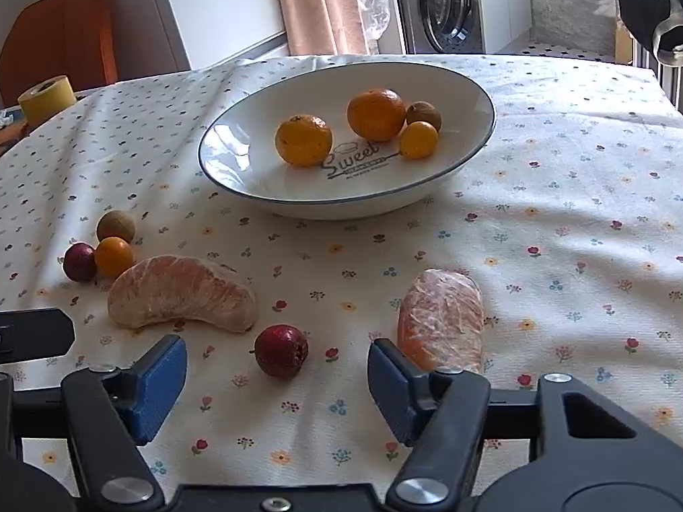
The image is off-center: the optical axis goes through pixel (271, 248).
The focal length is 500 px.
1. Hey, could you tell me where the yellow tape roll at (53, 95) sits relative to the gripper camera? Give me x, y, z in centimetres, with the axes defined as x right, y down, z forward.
(-30.9, -18.0, 63.6)
